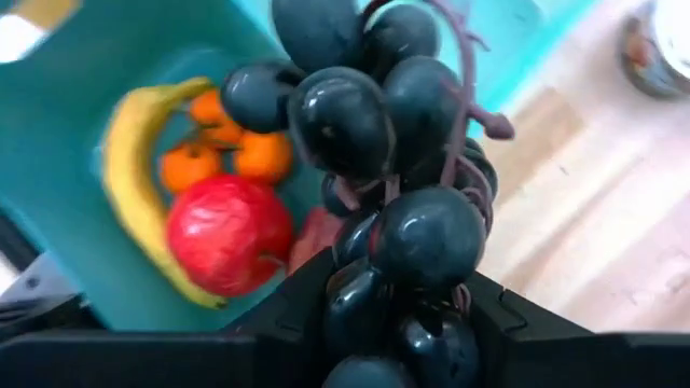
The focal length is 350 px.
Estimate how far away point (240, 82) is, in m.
0.083
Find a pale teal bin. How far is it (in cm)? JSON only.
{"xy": [130, 43], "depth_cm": 24.6}
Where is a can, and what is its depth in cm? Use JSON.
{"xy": [654, 44], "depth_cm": 23.9}
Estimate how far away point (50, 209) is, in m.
0.222
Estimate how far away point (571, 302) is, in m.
0.271
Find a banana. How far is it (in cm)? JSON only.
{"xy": [147, 106], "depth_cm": 25.3}
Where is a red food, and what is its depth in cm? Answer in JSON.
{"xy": [229, 219], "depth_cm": 20.5}
